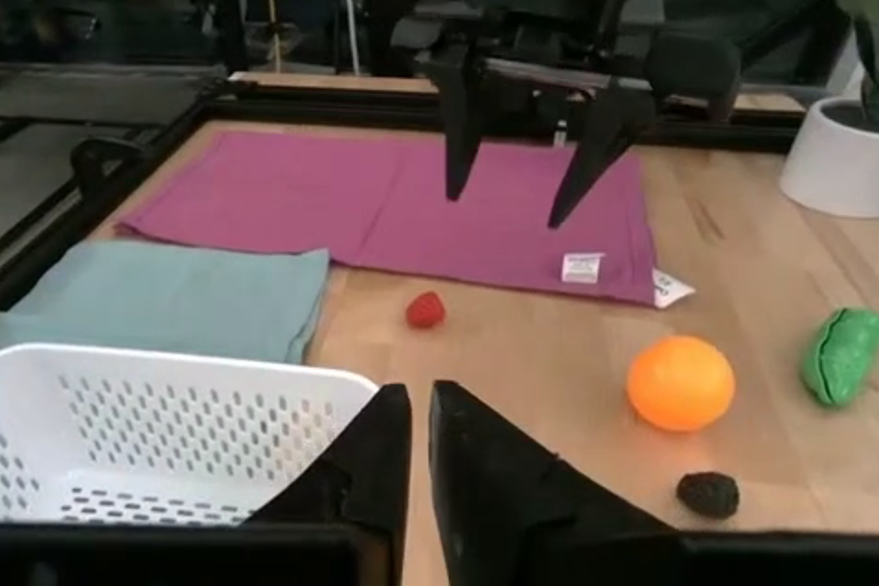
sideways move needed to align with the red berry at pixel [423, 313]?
0.029m right
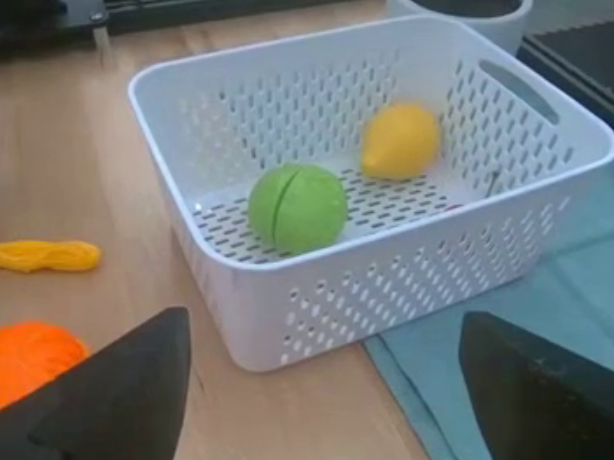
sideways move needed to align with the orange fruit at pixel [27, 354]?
0.111m left
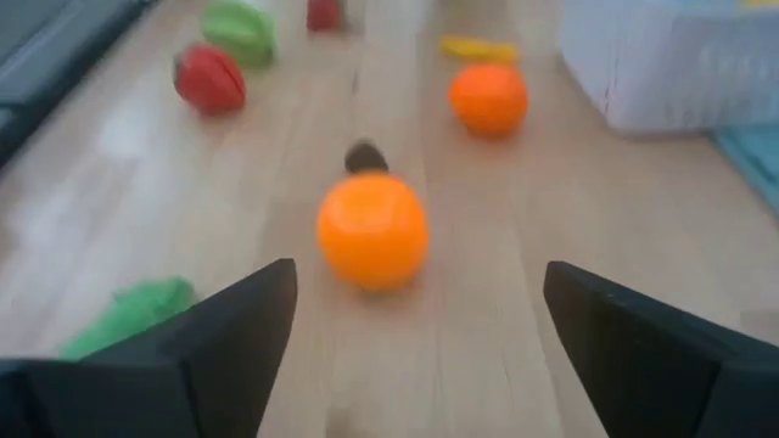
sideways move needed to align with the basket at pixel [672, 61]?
0.147m right
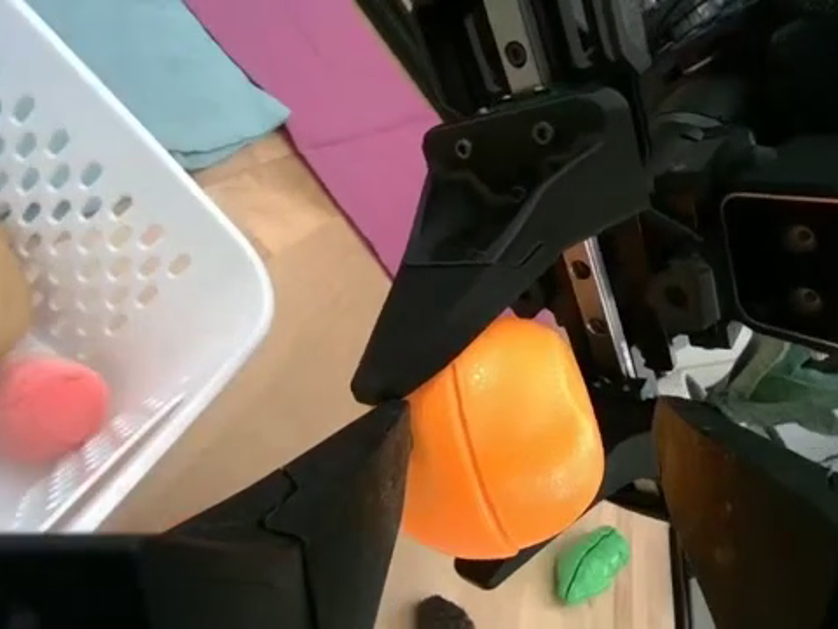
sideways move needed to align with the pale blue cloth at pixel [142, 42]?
0.182m left
